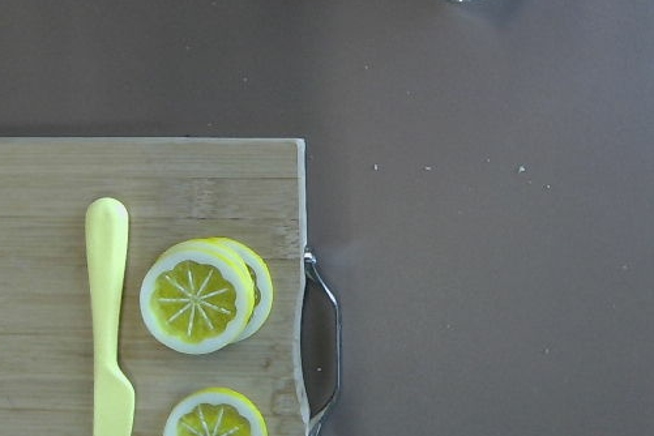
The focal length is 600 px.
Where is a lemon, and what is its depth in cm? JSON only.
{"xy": [216, 422], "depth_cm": 33.2}
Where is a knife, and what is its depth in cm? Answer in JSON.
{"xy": [107, 223], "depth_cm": 32.1}
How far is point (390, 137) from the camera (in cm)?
33.8
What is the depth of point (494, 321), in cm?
34.7
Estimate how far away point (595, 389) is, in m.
0.350
